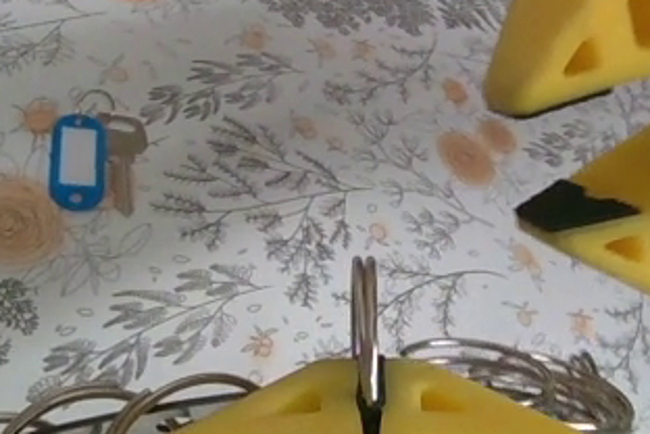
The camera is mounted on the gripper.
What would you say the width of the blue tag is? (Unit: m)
~0.023 m
